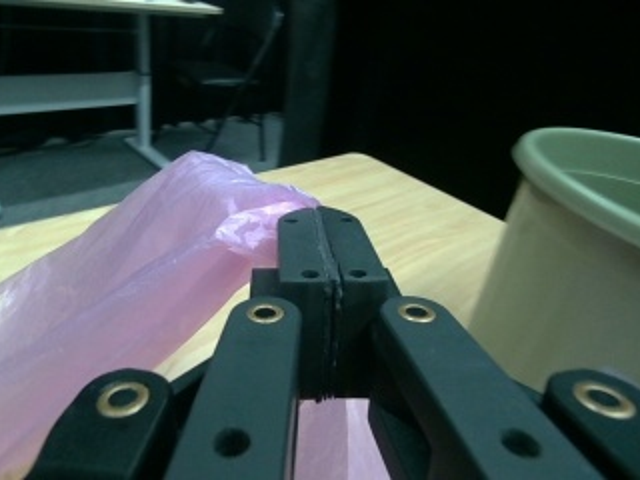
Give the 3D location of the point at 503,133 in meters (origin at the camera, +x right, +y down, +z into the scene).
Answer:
(0.512, -0.302, 1.272)

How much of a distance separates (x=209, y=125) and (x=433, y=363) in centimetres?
277.5

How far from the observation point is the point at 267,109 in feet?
9.16

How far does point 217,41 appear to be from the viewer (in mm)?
2420

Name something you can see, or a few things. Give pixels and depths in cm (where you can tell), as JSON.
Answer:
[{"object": "green bucket", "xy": [617, 261], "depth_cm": 21.2}, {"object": "pink plastic bag", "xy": [105, 301]}]

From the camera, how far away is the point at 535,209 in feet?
0.84

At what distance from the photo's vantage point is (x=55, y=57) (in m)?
1.85

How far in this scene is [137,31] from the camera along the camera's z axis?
193.9 cm

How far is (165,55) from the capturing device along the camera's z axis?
7.437 ft

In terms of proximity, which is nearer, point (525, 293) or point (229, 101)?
point (525, 293)

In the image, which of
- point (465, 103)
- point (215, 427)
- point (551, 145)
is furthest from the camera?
point (465, 103)

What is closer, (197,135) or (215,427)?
(215,427)

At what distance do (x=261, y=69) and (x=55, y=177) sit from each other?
1085 millimetres

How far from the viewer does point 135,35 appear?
2051mm

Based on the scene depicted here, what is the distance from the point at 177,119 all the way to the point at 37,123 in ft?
2.50

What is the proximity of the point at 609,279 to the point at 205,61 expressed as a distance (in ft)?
8.43

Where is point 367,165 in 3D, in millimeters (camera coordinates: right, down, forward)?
(79, -129, 757)

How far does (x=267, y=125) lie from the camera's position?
2.81 m
